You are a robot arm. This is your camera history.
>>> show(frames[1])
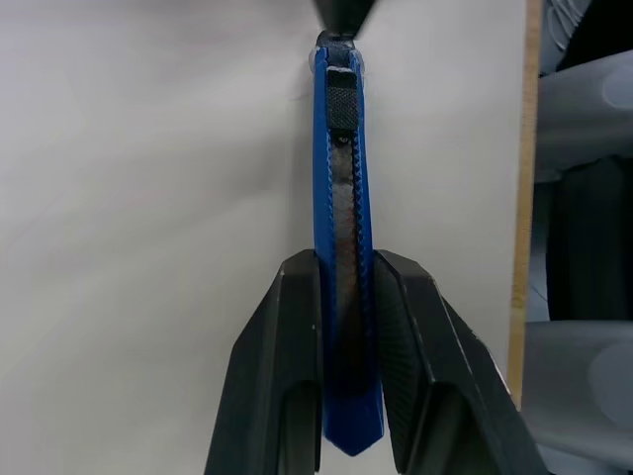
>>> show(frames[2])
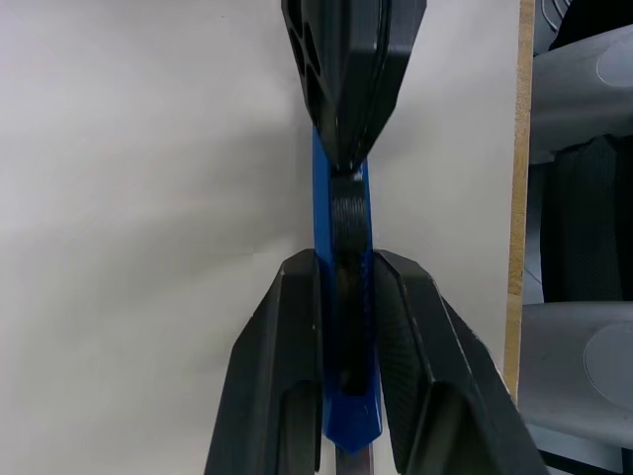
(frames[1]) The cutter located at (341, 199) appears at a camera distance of 9.6 cm.
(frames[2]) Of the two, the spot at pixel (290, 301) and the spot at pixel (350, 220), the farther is the spot at pixel (350, 220).
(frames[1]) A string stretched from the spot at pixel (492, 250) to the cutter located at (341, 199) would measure 6.5 cm.
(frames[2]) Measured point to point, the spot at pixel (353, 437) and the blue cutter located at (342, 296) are 3.2 cm apart.
